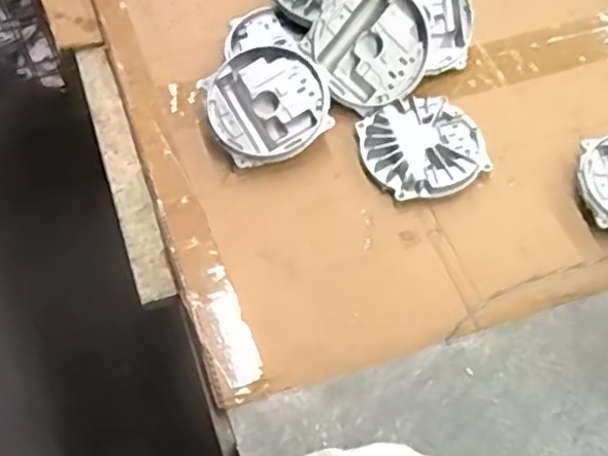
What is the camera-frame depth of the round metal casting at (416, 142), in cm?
61.1
